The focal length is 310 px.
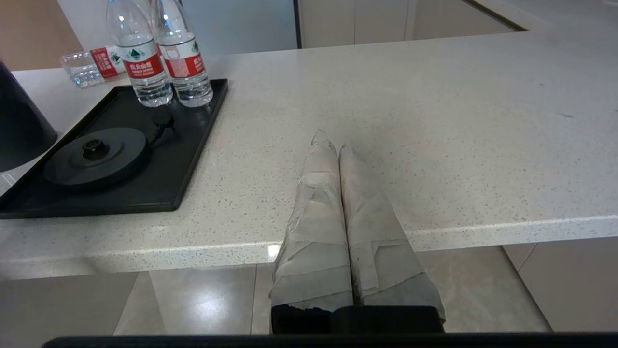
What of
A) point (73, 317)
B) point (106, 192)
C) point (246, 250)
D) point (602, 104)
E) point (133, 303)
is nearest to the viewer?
point (246, 250)

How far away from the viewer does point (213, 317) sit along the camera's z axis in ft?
3.905

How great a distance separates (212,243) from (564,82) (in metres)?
0.667

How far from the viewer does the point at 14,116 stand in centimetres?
47.0

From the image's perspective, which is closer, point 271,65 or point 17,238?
point 17,238

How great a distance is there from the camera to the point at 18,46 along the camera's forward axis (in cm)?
203.3

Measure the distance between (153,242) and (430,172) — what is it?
0.358 metres

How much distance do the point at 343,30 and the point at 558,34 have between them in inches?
52.52

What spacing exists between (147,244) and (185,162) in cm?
14.3

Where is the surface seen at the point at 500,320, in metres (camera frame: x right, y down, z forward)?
(0.688, 0.527, 1.119)

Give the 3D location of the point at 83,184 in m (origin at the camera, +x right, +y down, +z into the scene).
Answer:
(-0.306, 0.013, 0.414)

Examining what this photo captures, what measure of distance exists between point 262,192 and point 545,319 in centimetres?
124.5

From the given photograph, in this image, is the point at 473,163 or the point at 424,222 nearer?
the point at 424,222

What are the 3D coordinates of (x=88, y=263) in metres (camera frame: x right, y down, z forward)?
(-0.259, 0.103, 0.358)

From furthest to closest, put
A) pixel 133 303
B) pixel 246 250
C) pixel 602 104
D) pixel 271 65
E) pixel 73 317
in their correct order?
pixel 133 303 → pixel 73 317 → pixel 271 65 → pixel 602 104 → pixel 246 250

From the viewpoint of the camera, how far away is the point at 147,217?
0.388 meters

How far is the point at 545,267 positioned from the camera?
100.3 centimetres

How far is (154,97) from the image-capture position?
0.590 metres

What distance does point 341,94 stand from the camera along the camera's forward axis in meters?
0.594

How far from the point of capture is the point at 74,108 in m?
0.604

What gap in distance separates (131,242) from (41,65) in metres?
2.653

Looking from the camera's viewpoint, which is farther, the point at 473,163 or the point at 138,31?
the point at 138,31

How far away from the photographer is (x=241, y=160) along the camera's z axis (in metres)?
0.461
